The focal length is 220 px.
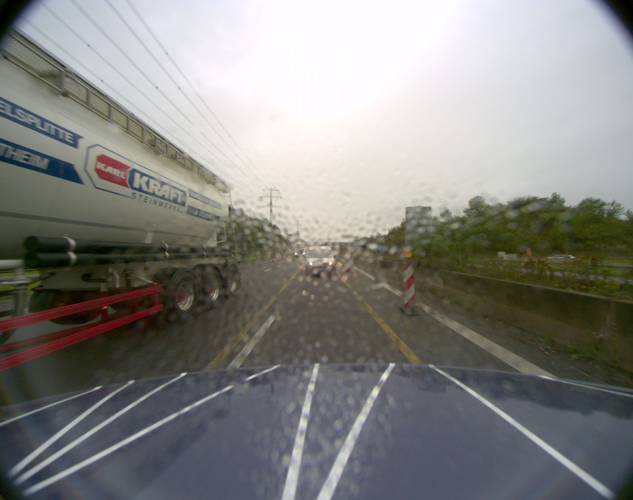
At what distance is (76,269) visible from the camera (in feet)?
8.67

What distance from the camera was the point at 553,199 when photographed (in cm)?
6952

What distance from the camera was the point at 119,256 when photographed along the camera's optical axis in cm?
351

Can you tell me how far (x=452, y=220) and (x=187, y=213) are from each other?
89982mm

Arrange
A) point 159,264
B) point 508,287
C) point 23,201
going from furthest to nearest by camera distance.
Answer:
point 508,287
point 159,264
point 23,201

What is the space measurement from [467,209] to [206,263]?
9069 cm

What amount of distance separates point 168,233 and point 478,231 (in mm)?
72374

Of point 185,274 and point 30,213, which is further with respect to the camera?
point 185,274

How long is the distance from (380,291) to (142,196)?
7.75 meters

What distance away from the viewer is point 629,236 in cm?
4850

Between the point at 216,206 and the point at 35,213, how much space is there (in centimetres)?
413

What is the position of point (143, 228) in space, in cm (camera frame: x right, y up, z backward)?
(-290, 40, -371)

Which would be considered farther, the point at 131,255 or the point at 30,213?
the point at 131,255

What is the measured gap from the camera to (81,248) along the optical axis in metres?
2.90

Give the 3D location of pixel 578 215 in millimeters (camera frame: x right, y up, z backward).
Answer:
(65670, 9186, -55887)

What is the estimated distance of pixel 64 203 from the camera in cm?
250

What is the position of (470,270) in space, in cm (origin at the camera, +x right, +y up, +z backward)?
(567, -68, -823)

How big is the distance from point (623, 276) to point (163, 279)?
2723 cm

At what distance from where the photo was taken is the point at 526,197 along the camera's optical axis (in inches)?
2924

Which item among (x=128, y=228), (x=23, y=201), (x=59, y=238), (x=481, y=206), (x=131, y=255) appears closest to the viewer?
(x=23, y=201)

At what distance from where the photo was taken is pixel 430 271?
750cm

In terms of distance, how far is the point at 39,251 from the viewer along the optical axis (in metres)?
2.50

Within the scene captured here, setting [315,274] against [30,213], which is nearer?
[30,213]
